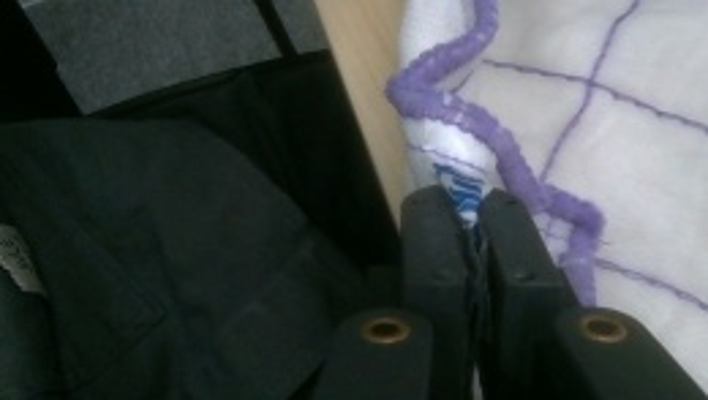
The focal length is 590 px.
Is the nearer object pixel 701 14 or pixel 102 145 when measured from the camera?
pixel 701 14

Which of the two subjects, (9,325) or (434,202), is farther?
(9,325)

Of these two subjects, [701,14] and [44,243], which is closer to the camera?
[701,14]

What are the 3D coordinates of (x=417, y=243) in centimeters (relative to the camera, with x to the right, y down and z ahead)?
(1.0, 0.6, 8.7)

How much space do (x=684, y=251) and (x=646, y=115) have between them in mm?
38

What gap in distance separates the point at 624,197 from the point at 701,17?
0.063m

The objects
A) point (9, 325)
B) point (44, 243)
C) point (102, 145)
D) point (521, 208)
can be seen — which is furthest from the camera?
point (102, 145)

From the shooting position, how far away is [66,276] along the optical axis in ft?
0.830

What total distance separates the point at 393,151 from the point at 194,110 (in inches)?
7.10

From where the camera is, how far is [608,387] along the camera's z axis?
59mm

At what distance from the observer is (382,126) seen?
0.531ft

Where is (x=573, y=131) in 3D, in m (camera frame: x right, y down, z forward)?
(0.056, -0.017, 0.147)

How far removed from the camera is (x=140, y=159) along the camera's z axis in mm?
282

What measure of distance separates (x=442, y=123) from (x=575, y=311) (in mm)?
60

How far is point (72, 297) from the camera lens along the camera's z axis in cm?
24.7

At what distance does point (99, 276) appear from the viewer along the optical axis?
0.256m

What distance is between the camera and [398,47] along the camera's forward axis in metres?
0.162

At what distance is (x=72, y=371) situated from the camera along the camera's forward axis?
0.753 feet

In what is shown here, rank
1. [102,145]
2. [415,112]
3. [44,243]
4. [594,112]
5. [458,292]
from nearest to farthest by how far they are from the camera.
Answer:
[458,292] → [415,112] → [594,112] → [44,243] → [102,145]

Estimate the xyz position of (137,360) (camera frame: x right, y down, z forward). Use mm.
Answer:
(-83, 62, 237)

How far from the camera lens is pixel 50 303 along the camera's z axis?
24.2 centimetres

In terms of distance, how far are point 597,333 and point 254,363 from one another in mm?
181
